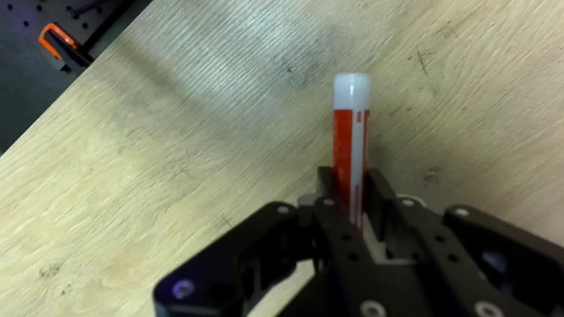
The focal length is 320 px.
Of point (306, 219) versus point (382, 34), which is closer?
point (306, 219)

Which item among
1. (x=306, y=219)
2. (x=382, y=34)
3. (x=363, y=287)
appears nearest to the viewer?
(x=363, y=287)

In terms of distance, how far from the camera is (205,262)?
0.315 feet

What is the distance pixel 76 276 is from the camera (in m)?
0.340

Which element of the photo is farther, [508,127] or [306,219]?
[508,127]

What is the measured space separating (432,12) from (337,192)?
0.685 ft

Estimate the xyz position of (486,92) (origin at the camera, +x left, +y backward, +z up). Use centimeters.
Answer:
(-17.9, -28.7, 5.9)

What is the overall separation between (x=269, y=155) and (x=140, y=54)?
14.9 cm

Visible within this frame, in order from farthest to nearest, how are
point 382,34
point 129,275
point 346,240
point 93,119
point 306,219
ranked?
point 129,275 → point 93,119 → point 382,34 → point 306,219 → point 346,240

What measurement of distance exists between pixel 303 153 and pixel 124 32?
19.6 cm

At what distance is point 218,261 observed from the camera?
96 mm

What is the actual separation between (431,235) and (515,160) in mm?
258

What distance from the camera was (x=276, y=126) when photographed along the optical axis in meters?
0.301

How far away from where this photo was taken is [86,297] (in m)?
0.344

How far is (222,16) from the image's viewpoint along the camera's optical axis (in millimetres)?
286

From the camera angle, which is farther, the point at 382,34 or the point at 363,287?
the point at 382,34

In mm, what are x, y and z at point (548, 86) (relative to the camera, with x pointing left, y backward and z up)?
(-232, -284, 63)

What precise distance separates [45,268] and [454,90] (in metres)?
0.442

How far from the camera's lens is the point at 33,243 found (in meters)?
0.335

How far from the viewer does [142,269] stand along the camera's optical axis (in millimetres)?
334

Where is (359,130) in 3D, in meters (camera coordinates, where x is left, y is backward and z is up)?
(-0.036, -0.157, 0.014)

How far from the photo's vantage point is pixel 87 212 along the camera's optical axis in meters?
0.326

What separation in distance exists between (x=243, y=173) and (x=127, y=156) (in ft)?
0.375
